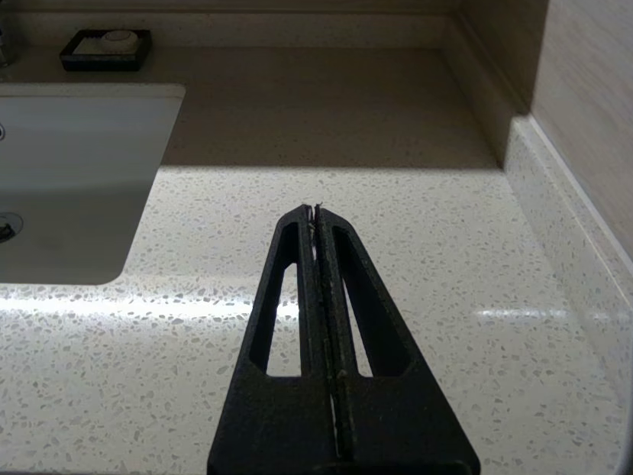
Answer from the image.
the point at (154, 60) to the point at (113, 218) depth separation (m):
0.08
the point at (198, 270) to the point at (429, 156) straight line (m):
0.21
the point at (557, 181) camera range (m):
0.33
distance from camera to the point at (429, 156) (m):
0.42
